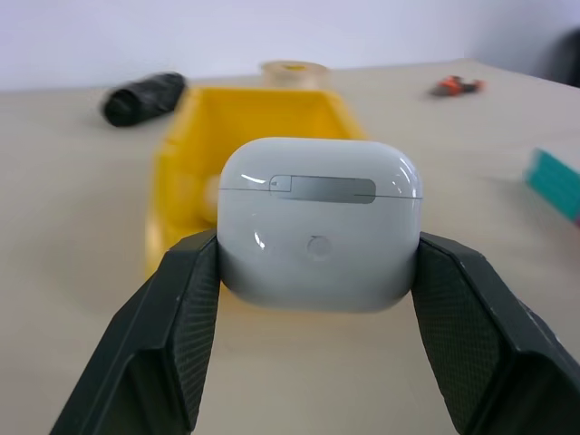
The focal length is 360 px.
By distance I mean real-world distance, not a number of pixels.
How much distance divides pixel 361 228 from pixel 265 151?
0.030 metres

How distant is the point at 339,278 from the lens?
88 mm

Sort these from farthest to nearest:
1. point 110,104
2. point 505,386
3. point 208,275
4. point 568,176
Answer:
1. point 110,104
2. point 568,176
3. point 208,275
4. point 505,386

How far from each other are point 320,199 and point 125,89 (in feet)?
1.542

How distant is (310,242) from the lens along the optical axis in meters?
0.088

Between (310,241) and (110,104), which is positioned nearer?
(310,241)

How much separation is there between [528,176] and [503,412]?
41.1 centimetres

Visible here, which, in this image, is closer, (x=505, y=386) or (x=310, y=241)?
(x=505, y=386)

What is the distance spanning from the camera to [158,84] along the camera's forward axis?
49.4 cm

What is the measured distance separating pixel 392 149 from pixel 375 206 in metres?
0.015

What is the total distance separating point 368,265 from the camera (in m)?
0.087

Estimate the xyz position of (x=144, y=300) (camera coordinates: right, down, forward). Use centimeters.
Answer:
(-2.6, 1.5, 6.5)

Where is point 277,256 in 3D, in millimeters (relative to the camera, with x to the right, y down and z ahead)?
(-3, 9, 88)

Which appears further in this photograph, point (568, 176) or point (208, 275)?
point (568, 176)

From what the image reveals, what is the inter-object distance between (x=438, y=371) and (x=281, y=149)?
0.063m

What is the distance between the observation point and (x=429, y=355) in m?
0.085

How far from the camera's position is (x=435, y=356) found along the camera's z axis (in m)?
0.081

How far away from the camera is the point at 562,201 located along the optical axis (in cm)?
34.1

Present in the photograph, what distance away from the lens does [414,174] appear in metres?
0.087

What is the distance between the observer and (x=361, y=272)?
8.7 cm

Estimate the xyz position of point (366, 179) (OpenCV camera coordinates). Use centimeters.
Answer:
(1.9, -0.9, 8.6)

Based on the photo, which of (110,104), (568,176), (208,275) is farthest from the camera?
(110,104)
